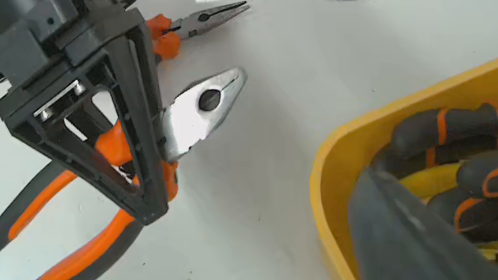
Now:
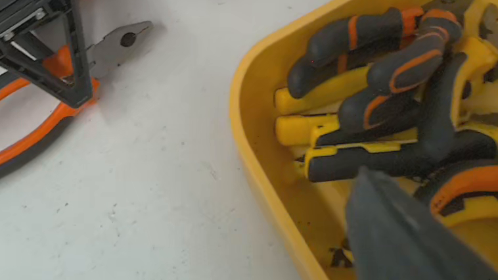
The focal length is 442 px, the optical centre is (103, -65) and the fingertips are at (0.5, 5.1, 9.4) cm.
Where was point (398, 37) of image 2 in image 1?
[493, 136]
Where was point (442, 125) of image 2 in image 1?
out of view
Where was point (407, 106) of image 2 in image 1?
out of view
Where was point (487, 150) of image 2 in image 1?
out of view
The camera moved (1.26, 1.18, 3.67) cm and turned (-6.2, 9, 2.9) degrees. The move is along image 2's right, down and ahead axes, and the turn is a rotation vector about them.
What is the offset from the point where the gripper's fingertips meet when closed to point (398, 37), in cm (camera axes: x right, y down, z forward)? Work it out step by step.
Same point in image 1: (493, 136)
Lens distortion: small, but non-square pixels can throw off triangulation
Estimated depth ~ 28.6 cm
Right of the camera ~ 19.1 cm
Down from the camera ~ 6.1 cm
From the fingertips = (right, down, depth) - fingertips = (19.1, 6.1, 28.6) - (0.5, 5.1, 9.4) = (18.6, 1.0, 19.2) cm
Would the fingertips close on that exact spot? no
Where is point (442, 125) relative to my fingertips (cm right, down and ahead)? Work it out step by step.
Same point in image 1: out of view, so can't triangulate
Estimated depth ~ 23.1 cm
Right of the camera ~ 17.7 cm
Down from the camera ~ 9.3 cm
From the fingertips = (right, down, depth) - fingertips = (17.7, 9.3, 23.1) - (0.5, 5.1, 9.4) = (17.2, 4.2, 13.7) cm
Would the fingertips close on that exact spot? no
